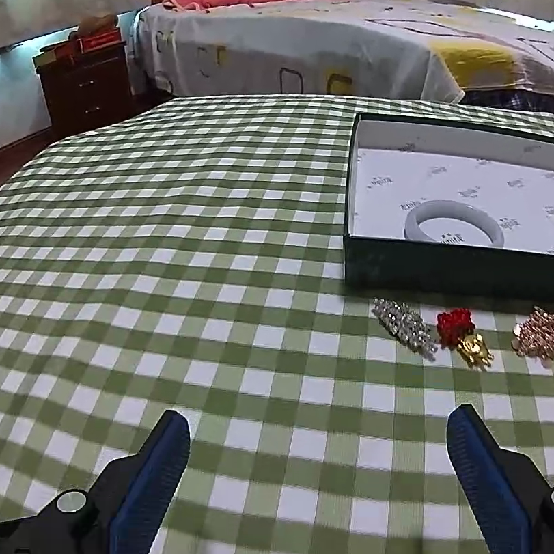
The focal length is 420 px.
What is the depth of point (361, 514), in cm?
15.1
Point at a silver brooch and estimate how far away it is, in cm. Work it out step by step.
Position in the image: (399, 320)
Opposite edges: (373, 302), (437, 347)
Size in pixels = sqrt((437 - 373)^2 + (347 - 302)^2) = 78 px
Real size ≈ 4.3 cm
Distance = focal length * real size / size in pixels = 420 * 4.3 / 78 = 23.2 cm
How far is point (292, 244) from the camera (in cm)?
27.4
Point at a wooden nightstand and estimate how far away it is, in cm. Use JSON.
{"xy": [87, 89], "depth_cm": 162.0}
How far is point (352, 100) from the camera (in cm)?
50.7
